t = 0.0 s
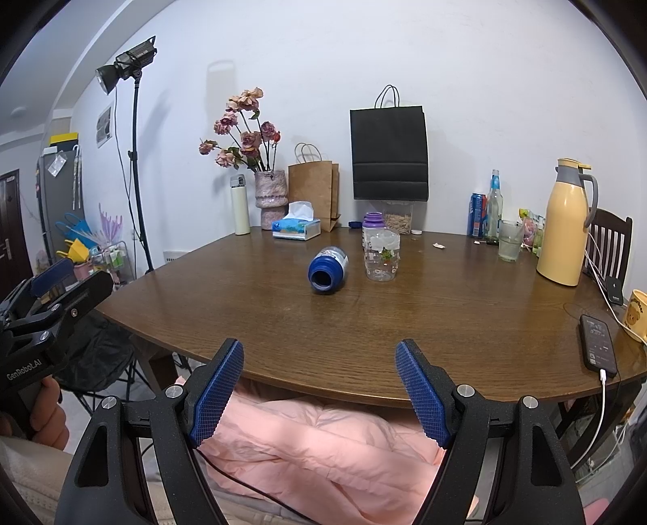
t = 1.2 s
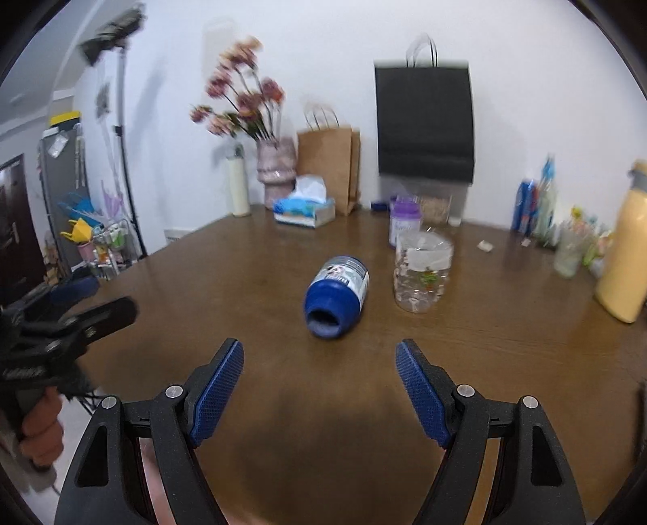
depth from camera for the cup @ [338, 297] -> 25.2 cm.
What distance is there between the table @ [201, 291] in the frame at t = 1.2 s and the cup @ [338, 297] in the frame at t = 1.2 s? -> 24.2 cm.
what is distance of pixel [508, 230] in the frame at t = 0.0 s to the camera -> 53.7 cm.
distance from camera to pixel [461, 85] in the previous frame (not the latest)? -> 61.4 cm.
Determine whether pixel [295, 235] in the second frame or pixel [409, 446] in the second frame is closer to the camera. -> Pixel [409, 446] in the second frame.
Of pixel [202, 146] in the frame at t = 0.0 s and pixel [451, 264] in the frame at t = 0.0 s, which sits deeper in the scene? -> Pixel [202, 146] in the frame at t = 0.0 s.
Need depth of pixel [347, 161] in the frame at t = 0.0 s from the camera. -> 88.1 cm.
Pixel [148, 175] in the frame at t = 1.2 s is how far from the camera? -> 114.3 cm.
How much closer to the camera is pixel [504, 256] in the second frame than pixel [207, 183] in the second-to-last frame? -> 67.6 cm.
